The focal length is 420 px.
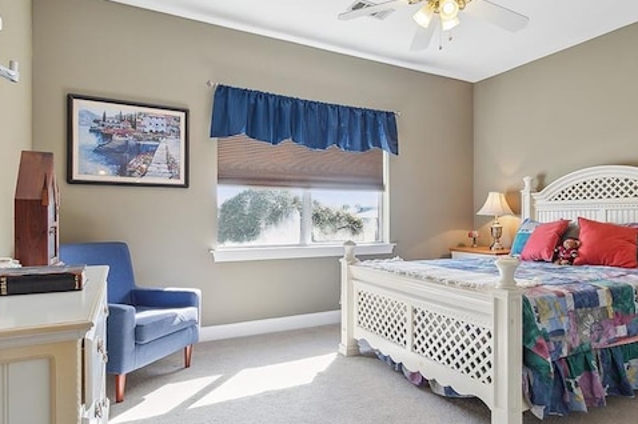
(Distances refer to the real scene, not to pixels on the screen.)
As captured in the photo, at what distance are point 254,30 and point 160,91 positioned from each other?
1.01 meters

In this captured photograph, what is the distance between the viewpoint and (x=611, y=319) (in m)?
2.30

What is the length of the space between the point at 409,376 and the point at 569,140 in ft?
9.72

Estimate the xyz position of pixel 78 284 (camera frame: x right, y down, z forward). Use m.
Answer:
(-0.74, 0.23, 1.37)

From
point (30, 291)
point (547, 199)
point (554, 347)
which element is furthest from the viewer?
point (547, 199)

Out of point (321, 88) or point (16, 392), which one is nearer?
point (16, 392)

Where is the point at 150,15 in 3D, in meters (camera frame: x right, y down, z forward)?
(-1.35, -1.59, 3.65)

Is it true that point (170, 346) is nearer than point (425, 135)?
Yes

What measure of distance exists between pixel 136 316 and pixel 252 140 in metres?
1.91

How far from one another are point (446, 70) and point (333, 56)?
139 cm

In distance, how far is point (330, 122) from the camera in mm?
4263

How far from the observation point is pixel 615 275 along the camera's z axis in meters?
2.63

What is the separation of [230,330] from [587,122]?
3.89m

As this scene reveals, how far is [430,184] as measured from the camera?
16.0 feet

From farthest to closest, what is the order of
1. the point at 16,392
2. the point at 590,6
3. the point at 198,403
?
the point at 590,6 → the point at 198,403 → the point at 16,392

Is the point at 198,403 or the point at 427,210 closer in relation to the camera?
the point at 198,403

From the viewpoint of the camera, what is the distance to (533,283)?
7.64ft

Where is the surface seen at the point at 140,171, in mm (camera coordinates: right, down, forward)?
(-1422, -321, 3566)

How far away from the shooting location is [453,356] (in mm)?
2290

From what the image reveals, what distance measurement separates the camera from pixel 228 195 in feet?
13.0

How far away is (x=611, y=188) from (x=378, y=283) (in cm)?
238

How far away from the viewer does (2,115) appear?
7.71ft

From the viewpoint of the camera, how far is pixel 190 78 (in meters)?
3.78
